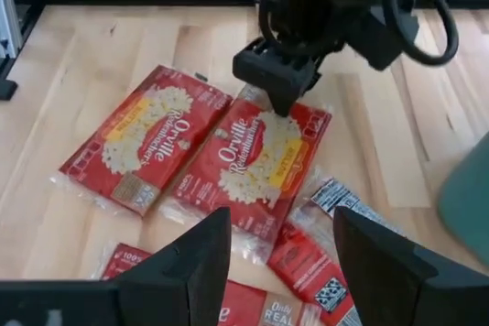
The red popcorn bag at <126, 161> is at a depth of 11.2 inches.
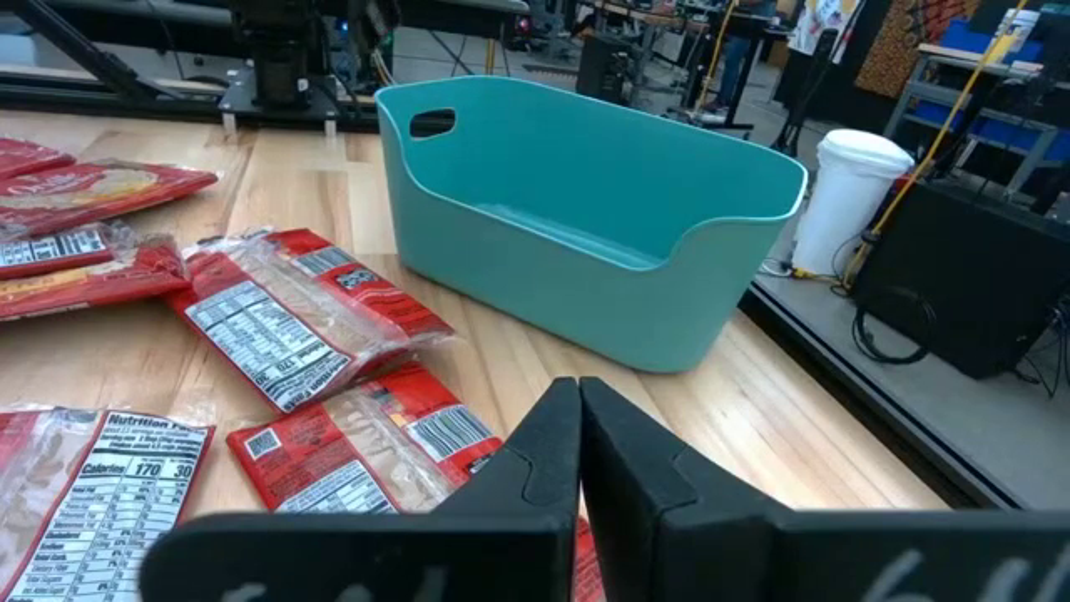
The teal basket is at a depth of 19.2 inches.
